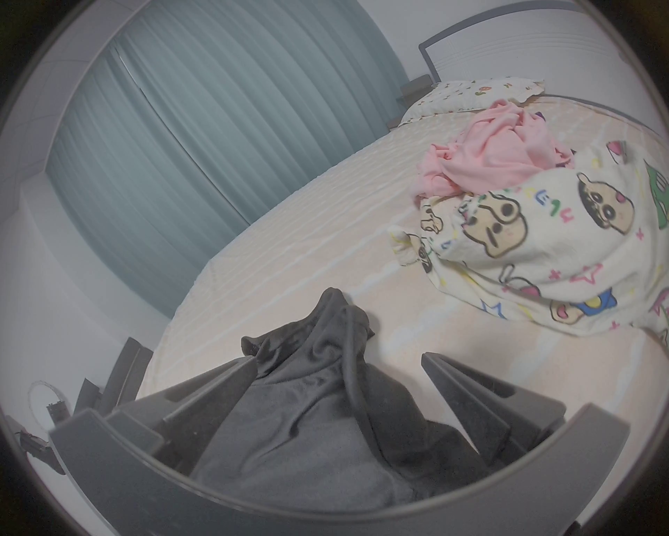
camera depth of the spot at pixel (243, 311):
32 cm
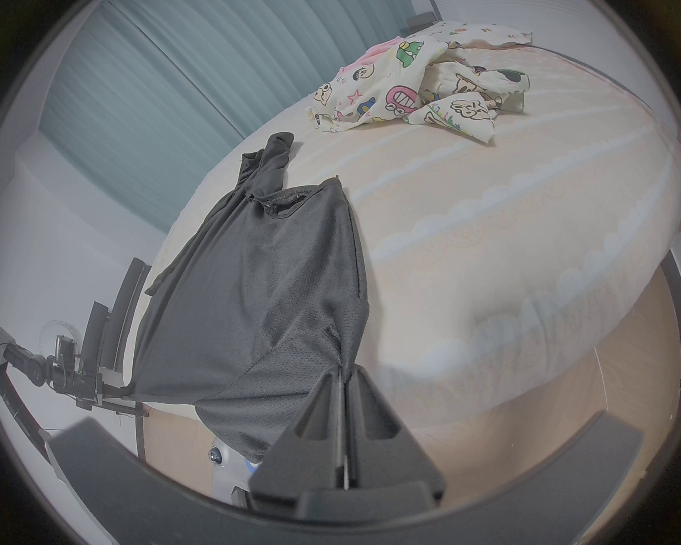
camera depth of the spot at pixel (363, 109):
22 cm
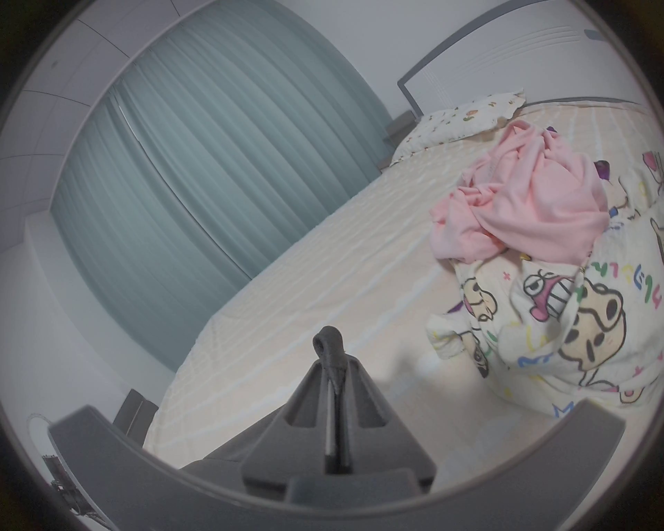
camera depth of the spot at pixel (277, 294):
51 cm
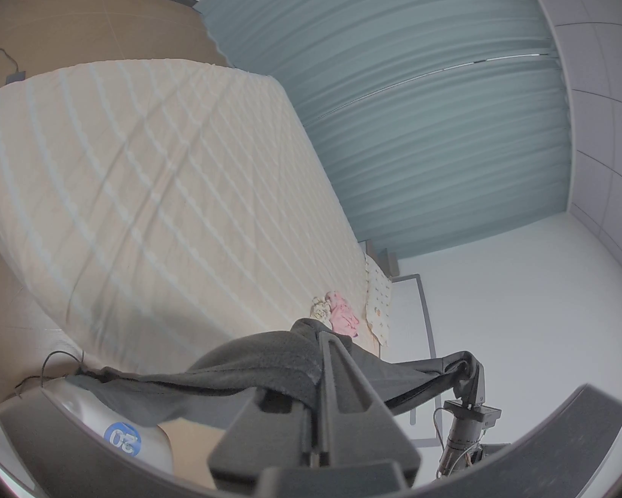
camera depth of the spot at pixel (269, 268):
59 cm
